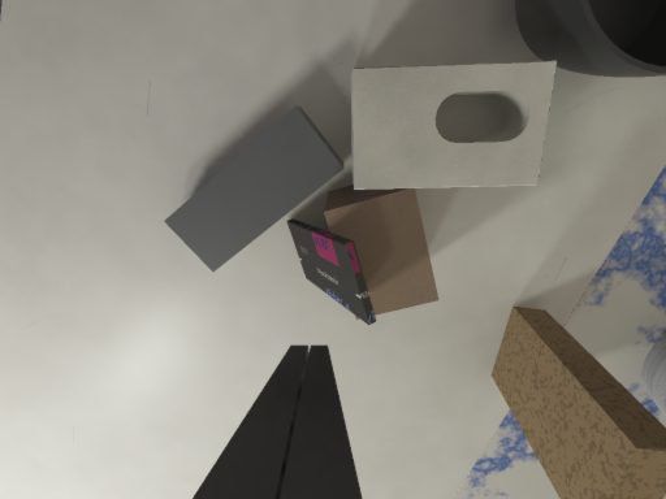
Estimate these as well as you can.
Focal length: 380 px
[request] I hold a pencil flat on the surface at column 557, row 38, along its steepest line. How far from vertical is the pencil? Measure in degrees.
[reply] Approx. 5°
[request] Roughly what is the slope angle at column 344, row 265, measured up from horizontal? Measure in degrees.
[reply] Approx. 63°
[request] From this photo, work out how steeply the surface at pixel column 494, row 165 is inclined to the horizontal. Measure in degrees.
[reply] Approx. 0°
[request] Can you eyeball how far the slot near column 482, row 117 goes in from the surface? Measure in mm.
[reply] Approx. 31 mm
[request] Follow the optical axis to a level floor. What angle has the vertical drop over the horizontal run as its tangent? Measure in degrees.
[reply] Approx. 70°
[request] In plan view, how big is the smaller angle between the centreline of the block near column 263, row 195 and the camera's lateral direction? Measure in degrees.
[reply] Approx. 38°
